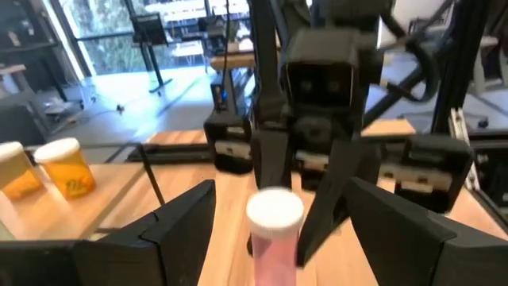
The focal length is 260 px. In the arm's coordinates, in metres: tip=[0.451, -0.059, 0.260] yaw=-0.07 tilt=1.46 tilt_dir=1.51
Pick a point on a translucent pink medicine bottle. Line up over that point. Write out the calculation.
Translucent pink medicine bottle: pixel (274, 205)
Where the gripper would land: (282, 213)
Gap right in the image ≈ -0.002 m
Gap up in the image ≈ 0.006 m
Image right, in the arm's axes = (cos(yaw), sin(yaw)) = (cos(-0.07), sin(-0.07)) = (0.998, -0.070)
Image up, in the arm's axes = (-sin(yaw), cos(yaw)) = (0.070, 0.998)
Move = gap right * image right + gap up * image up = -0.002 * (0.998, -0.070) + 0.006 * (0.070, 0.998) = (-0.002, 0.006) m
New position = tip + move = (0.451, -0.059) + (-0.002, 0.006) = (0.449, -0.053) m
Length of the move = sqrt((-0.002)^2 + 0.006^2) = 0.006 m
Lined up before moving (within 0.02 m)? 0.006 < 0.02, so yes
